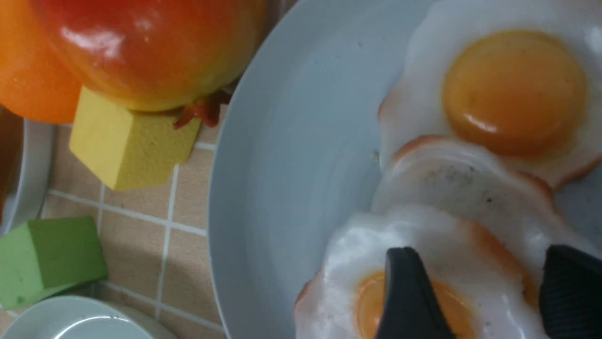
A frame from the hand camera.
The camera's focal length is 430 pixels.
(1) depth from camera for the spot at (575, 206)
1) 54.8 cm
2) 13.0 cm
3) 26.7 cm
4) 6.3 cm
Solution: 2)
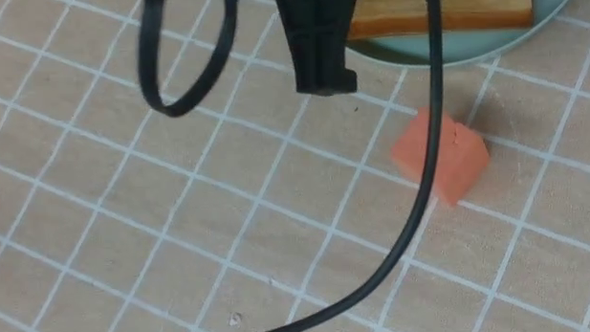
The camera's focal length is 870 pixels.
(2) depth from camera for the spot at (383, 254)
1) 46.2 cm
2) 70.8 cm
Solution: 1)
